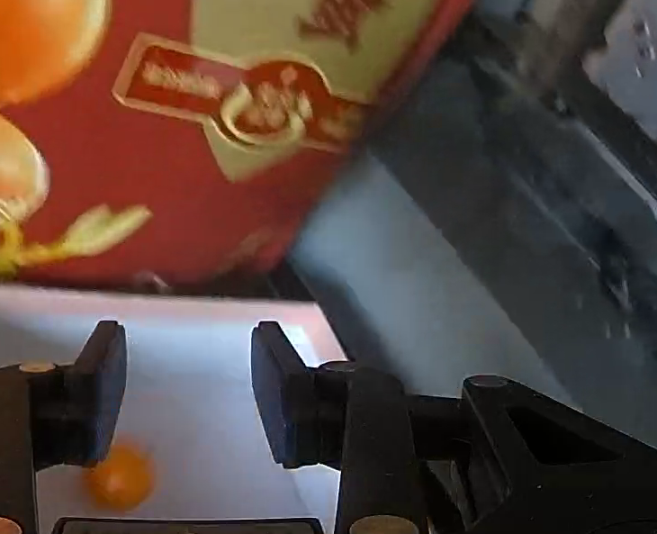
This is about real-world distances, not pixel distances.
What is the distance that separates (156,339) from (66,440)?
203 mm

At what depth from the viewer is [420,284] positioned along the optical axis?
34.0 centimetres

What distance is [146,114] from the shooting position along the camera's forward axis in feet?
0.724

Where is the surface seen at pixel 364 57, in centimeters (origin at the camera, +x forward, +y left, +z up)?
(25.0, -1.5, 7.9)

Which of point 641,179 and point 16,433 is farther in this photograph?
point 641,179

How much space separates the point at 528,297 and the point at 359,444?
0.892ft

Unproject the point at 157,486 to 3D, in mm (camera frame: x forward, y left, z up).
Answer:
(287, 73, -101)

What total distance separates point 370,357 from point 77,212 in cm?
18.6

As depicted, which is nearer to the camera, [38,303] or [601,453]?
[601,453]

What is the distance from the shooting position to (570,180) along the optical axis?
1.103ft

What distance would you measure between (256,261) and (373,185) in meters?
0.076

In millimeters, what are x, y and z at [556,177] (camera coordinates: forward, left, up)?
(347, -124, 44)

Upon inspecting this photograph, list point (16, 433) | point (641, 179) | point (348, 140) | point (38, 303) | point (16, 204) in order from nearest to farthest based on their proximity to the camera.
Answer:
point (16, 433), point (16, 204), point (38, 303), point (348, 140), point (641, 179)

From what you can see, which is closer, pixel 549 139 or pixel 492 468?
pixel 492 468

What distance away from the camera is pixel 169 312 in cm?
28.5

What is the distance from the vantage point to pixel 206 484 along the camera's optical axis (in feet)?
0.992

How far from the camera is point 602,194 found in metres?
0.324

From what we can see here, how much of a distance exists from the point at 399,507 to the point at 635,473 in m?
0.030

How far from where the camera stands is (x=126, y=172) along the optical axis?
235 millimetres

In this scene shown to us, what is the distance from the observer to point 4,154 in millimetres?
208

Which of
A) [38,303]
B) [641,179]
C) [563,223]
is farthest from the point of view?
[563,223]

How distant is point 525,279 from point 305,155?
14.8cm

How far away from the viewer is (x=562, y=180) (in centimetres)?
34.4
